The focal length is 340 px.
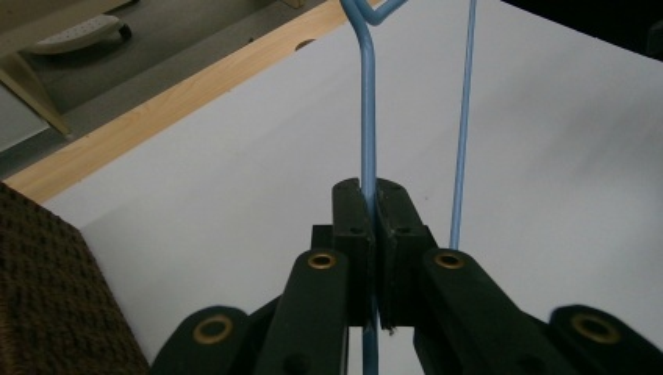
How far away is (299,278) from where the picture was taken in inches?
2.52

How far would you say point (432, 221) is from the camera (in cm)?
31.2

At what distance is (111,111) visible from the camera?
132.3 centimetres

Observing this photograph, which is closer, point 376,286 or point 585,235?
point 376,286

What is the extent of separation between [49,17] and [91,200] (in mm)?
1096

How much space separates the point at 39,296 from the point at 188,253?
0.388 ft

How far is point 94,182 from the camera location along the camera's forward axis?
37.4 centimetres

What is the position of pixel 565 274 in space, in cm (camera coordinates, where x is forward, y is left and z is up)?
(27.6, -19.1, -7.1)

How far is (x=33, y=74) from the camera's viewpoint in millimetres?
1437

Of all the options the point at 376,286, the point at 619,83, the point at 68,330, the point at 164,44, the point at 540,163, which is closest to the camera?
the point at 376,286

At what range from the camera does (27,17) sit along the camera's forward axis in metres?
1.033

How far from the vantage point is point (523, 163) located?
0.336m

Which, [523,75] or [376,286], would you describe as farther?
[523,75]

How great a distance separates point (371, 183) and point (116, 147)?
43.2 centimetres

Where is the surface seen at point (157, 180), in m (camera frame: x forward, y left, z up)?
(0.368, 0.190, 0.008)

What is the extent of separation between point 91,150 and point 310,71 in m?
0.295

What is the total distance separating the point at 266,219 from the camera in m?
0.330

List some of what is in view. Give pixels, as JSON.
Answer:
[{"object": "hanger", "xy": [368, 117]}]
